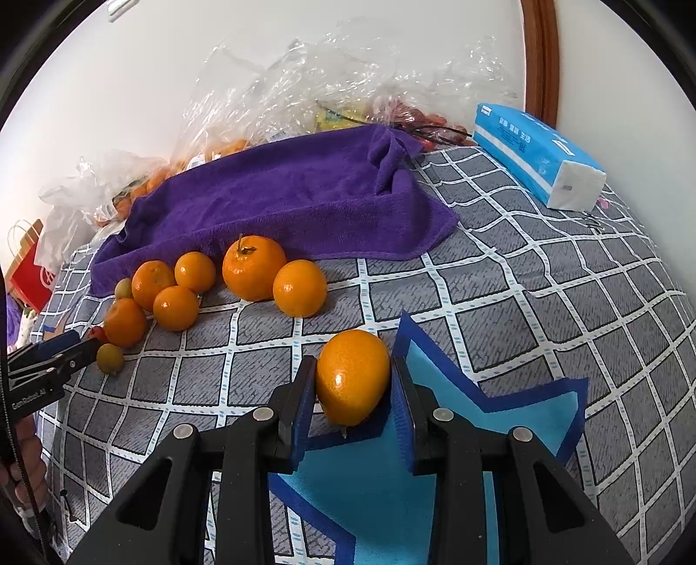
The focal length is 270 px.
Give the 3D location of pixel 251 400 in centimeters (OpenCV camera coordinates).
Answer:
(-5.2, 5.4, 12.4)

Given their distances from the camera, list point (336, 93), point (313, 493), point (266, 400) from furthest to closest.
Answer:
point (336, 93)
point (266, 400)
point (313, 493)

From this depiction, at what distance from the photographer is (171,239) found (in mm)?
177

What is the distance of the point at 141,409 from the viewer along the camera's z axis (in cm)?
12.0

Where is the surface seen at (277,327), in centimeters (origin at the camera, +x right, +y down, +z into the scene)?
(-4.4, 1.8, 15.2)

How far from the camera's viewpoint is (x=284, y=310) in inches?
5.89

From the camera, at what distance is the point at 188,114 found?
12.38 inches

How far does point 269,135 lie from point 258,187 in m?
0.119

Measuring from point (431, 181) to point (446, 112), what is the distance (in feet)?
0.631

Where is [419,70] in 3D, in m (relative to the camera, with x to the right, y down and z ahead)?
(0.105, -0.356, 0.301)

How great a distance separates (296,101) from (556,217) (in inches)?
14.70

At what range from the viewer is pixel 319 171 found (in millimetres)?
278

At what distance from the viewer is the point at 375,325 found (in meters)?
0.141

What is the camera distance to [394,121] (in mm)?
302

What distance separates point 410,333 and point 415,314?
1.1cm

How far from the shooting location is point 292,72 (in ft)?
0.986

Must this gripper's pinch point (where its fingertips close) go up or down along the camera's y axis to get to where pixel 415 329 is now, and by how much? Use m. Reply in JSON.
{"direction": "up", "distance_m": 0.019}

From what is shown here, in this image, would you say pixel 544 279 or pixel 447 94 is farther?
pixel 447 94

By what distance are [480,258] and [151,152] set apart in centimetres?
63.3

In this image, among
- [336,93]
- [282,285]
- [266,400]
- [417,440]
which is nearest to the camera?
[417,440]

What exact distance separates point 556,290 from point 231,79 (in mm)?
502

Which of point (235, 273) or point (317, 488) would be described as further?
point (235, 273)

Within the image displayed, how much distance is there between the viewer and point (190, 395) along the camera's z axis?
0.128 m

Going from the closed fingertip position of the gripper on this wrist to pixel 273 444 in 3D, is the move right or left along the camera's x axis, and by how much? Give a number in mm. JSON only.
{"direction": "left", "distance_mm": 24}

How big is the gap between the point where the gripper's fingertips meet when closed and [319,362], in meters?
0.027

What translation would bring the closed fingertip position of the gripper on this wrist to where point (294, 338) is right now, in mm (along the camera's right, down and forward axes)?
(-33, -13, 16)

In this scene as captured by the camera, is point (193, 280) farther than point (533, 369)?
Yes
